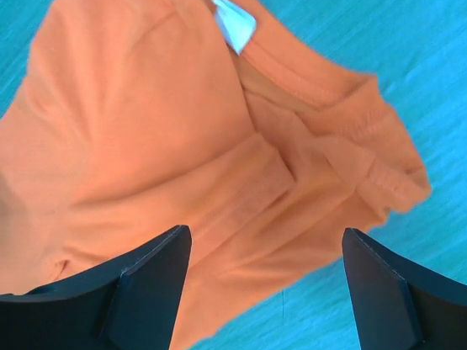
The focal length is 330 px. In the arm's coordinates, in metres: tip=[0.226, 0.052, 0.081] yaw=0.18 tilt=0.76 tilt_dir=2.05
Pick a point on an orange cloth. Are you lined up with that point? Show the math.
Orange cloth: pixel (139, 129)
Where the gripper would land if lowered straight down: (291, 211)
Error right in the picture ≈ -0.111 m
Error up in the picture ≈ 0.051 m
Picture right, in the arm's axes = (cos(yaw), sin(yaw)) = (cos(0.18), sin(0.18)) = (0.984, 0.179)
Picture up, in the arm's axes = (-sin(yaw), cos(yaw)) = (-0.179, 0.984)
Move = error right × picture right + error up × picture up = -0.111 × (0.984, 0.179) + 0.051 × (-0.179, 0.984) = (-0.118, 0.030) m
New position = tip + move = (0.226, 0.052) + (-0.118, 0.030) = (0.108, 0.082) m
Length of the move = √((-0.118)² + 0.030²) = 0.122 m
Lined up (within 0.02 m)? 0.122 ≥ 0.02, so no
